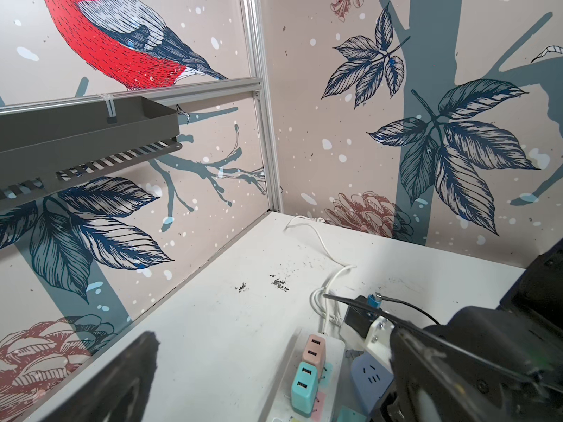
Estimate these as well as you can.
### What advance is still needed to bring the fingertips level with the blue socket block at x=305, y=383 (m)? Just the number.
0.117

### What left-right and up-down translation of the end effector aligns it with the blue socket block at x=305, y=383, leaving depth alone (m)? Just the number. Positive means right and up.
[0.046, -0.243]

